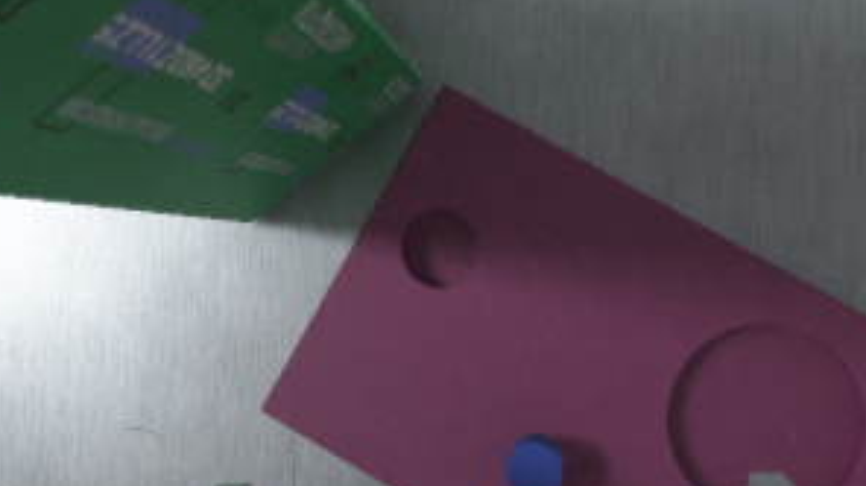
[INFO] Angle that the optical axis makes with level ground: 81°
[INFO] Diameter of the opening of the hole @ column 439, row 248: 0.014 m
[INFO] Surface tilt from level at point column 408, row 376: 0°
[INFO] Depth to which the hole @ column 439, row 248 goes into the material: 0.005 m
